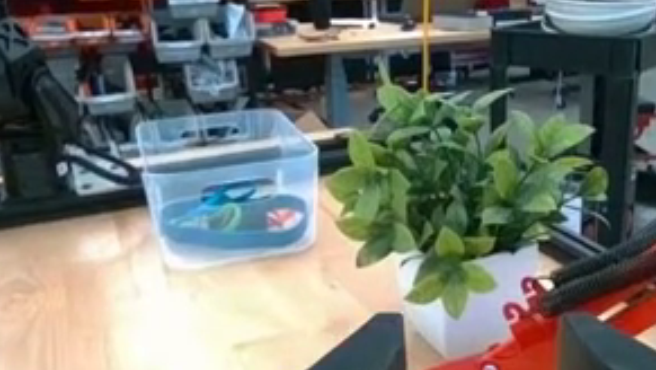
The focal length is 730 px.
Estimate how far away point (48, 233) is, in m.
0.633
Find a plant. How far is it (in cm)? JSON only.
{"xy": [456, 190], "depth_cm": 38.8}
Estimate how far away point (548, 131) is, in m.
0.384
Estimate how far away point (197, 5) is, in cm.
208.3
